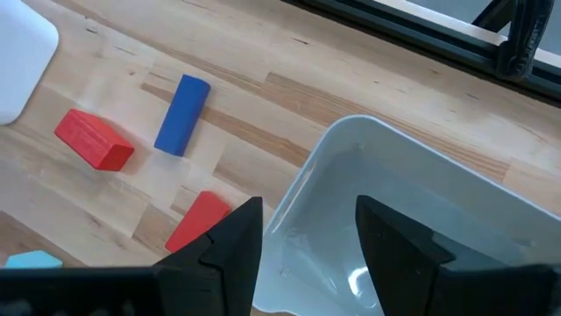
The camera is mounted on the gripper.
Question: If a banner gradually covered the image from the bottom up, which of the teal block near (x=36, y=259) or the red block near (x=82, y=131) would be hidden first? Return JSON.
Answer: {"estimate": "the teal block"}

Question: Compared with panning left, does panning the camera right carry more or less chance of the red block near (x=82, y=131) blocking the middle of the view? Return JSON.
Answer: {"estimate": "less"}

Question: Which direction, right or left, would you tug the red block near (x=82, y=131) to get it nearer the middle of the image? Return JSON.
Answer: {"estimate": "right"}

